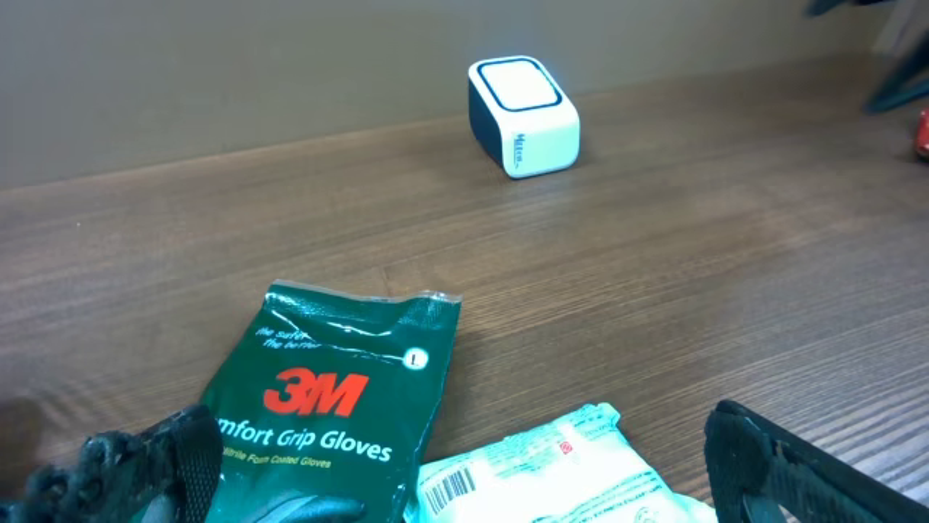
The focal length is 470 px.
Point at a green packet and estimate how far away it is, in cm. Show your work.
Location: (324, 391)
Edge pixels: (202, 399), (434, 415)
Apparent size = √((434 − 202)² + (415 − 399)²) = 233 px
Physical size ≈ 13.2 cm
Distance from the camera = focal length × physical size / apparent size = 470 × 13.2 / 233 = 26.6 cm
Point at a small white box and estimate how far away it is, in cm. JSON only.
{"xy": [520, 108], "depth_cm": 46.7}
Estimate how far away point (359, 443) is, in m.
0.232
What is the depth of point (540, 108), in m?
0.469
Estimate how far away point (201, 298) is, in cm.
35.3
